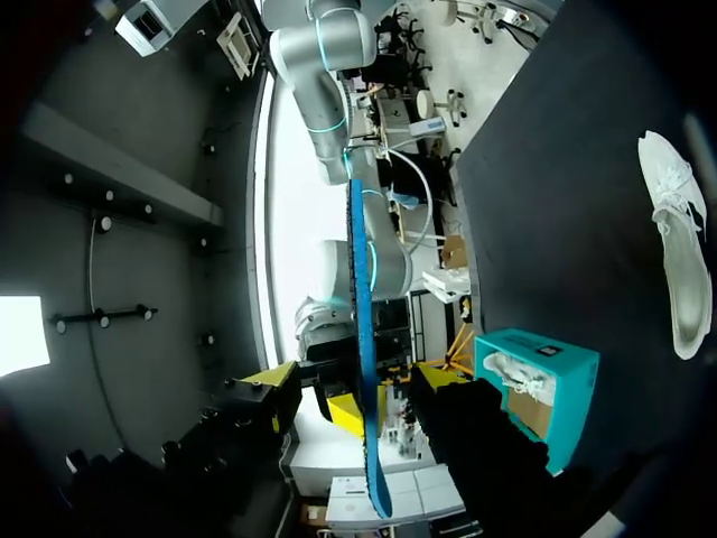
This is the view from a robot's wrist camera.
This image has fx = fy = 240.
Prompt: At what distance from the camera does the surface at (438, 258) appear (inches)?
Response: 125.5 in

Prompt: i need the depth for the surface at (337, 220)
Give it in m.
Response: 3.177 m

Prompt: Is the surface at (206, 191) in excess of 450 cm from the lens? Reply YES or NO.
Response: NO

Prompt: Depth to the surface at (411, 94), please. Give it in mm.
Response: 2896 mm

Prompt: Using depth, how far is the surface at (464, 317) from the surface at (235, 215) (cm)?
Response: 309.3 cm

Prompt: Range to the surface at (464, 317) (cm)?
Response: 211.0 cm

